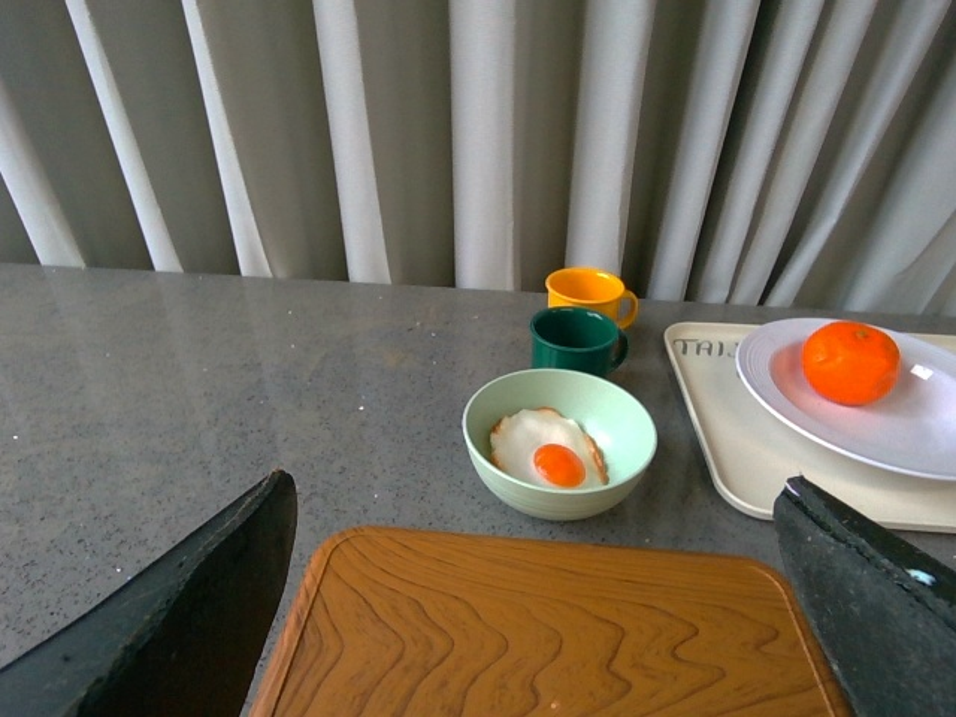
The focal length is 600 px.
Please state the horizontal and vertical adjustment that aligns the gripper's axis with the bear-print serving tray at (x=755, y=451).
Right by 21.3cm and down by 22.5cm.
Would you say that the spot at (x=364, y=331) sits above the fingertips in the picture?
Yes.
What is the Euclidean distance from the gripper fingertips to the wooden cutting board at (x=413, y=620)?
26.2cm.
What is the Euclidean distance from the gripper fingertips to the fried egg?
33.7cm.
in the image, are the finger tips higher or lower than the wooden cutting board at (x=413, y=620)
Higher.
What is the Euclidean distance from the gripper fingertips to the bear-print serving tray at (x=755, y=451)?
43.0cm.
